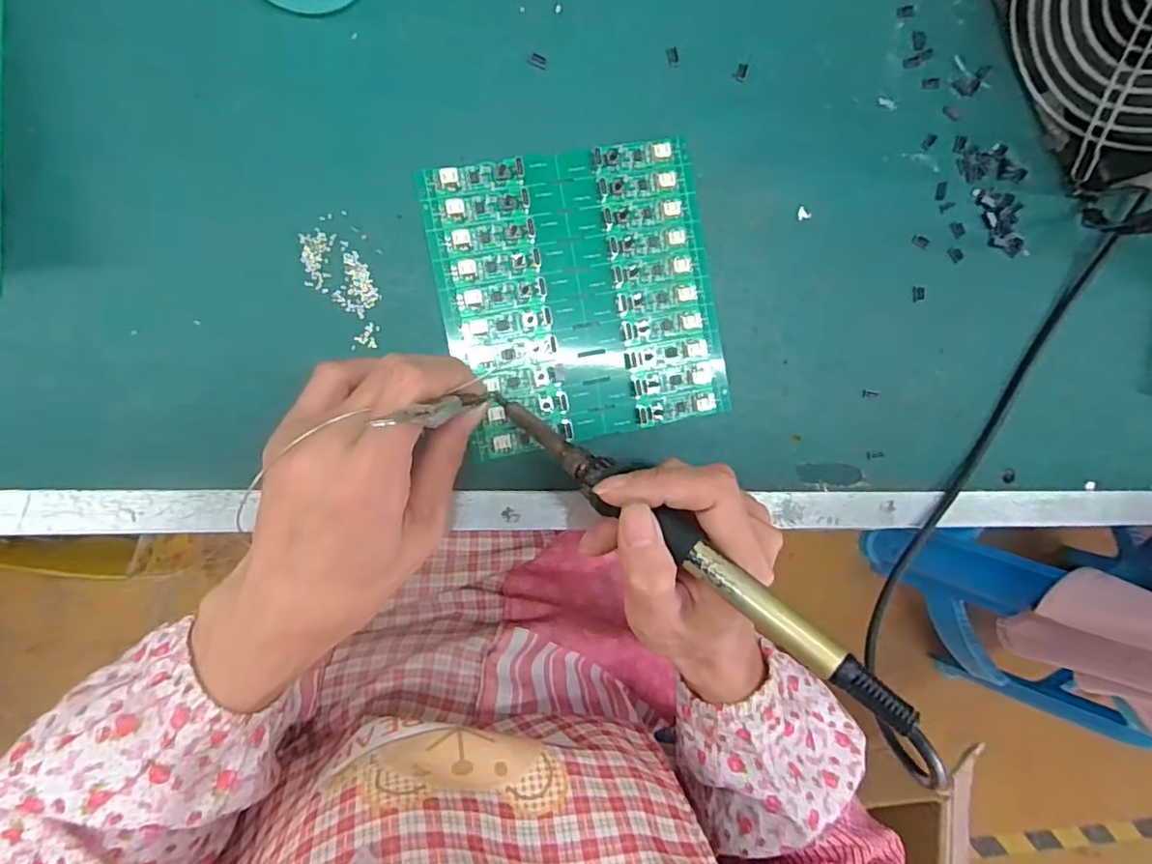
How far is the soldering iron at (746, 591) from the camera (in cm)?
23.6
